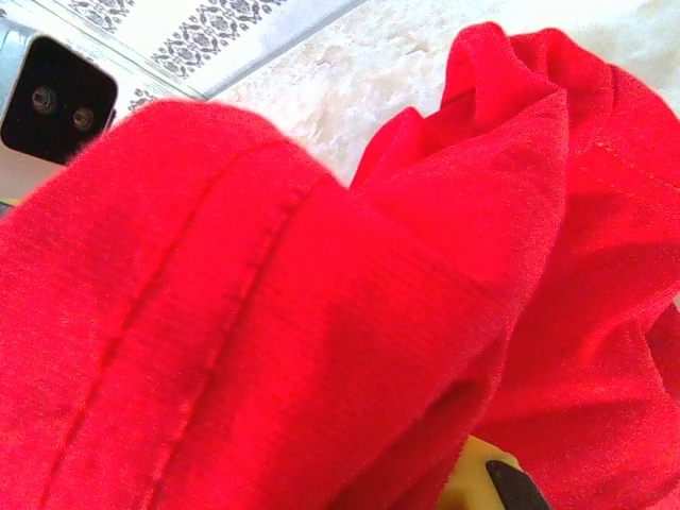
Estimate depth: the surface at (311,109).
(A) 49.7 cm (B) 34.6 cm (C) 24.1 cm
A
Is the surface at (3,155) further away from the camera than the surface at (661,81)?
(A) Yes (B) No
B
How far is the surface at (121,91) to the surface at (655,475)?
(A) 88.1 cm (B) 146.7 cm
A
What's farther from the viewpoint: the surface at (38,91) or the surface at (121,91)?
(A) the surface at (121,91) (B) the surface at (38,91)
A
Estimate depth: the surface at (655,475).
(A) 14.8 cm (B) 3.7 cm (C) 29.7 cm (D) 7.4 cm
A
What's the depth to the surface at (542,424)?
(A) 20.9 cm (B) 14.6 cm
B
